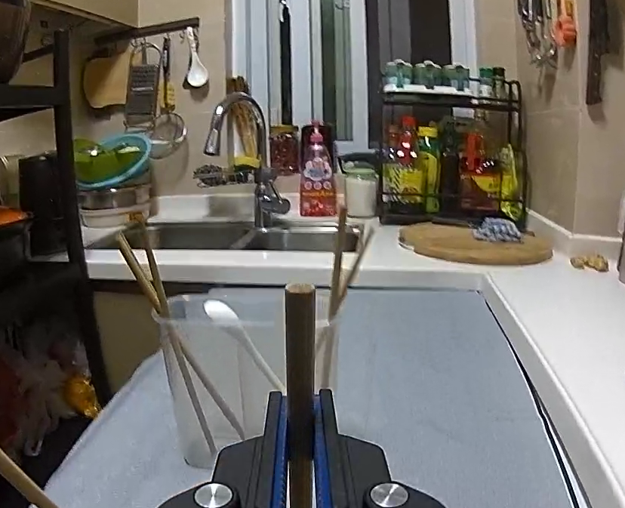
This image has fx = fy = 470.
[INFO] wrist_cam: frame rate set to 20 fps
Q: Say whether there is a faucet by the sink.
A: Yes, there is.
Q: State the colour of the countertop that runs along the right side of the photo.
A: The countertop is white.
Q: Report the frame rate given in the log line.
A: 20 fps
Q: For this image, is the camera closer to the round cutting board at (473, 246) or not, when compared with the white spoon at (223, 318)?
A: no
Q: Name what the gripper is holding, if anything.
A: A brown wooden stick
